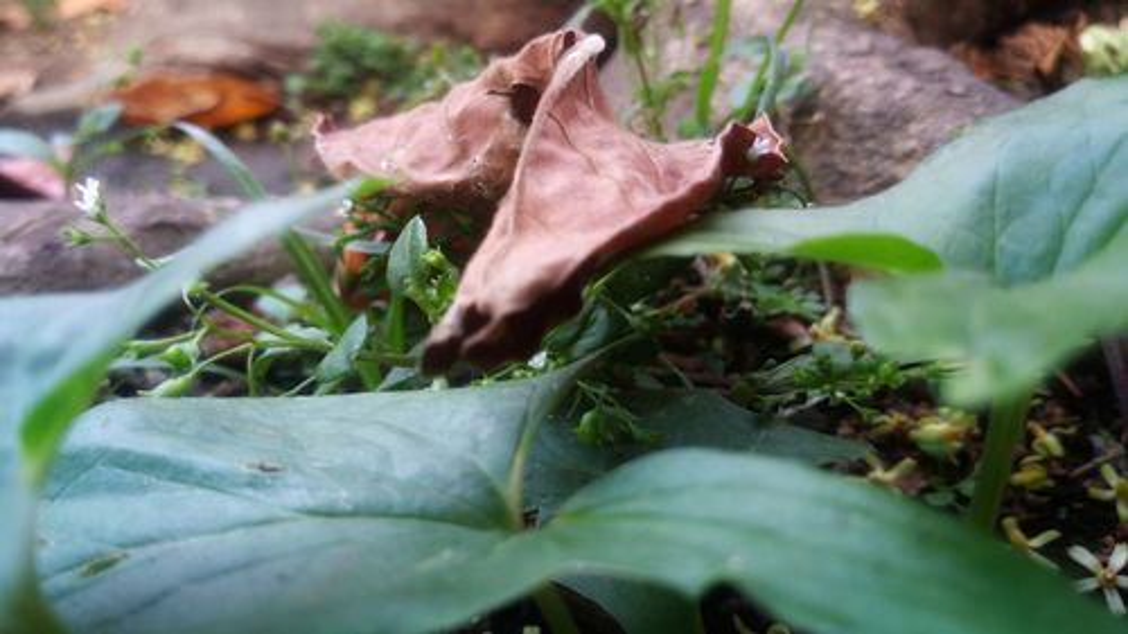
[INFO] the brown debris @ (540, 186) distance to camera: 248 millimetres
[INFO] the green leaf @ (808, 549) depth (from camera): 189 millimetres
[INFO] 3D dist the green leaf @ (808, 549) to the brown debris @ (540, 186): 82 millimetres
[INFO] the thin green stalk @ (289, 238) camera distance: 335 millimetres
[INFO] the plant stem @ (998, 456) distance from lens: 236 millimetres
[INFO] Distance (the thin green stalk @ (289, 238), the plant stem @ (998, 456)): 160 millimetres
[INFO] the spot at (556, 138) distance from viewpoint: 262 millimetres
[INFO] depth of the spot at (774, 513): 194 millimetres
